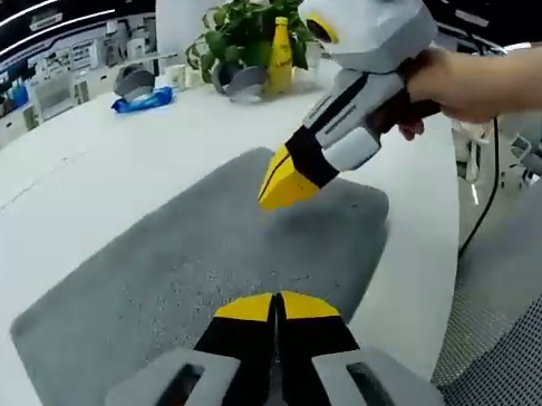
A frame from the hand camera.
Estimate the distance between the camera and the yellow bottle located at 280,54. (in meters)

0.494 m.

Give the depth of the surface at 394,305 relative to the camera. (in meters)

0.151 m.

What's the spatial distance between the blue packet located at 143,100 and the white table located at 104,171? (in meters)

0.301 m.

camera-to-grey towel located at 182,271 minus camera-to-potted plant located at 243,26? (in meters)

-0.294 m.

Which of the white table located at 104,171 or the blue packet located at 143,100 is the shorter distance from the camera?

The white table.

